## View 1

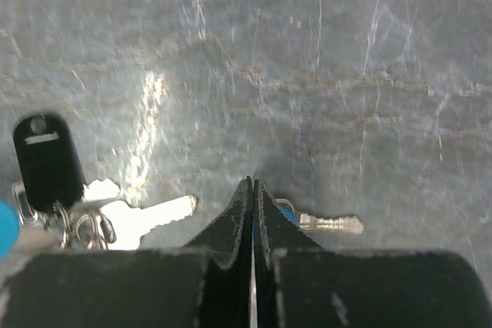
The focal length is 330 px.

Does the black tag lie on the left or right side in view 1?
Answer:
Left.
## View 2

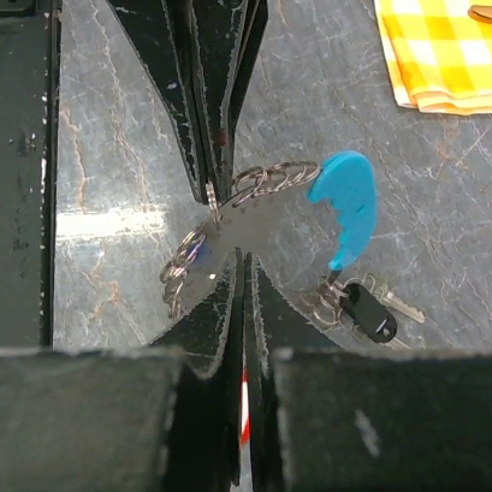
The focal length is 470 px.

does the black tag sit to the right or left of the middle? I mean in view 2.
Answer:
Right.
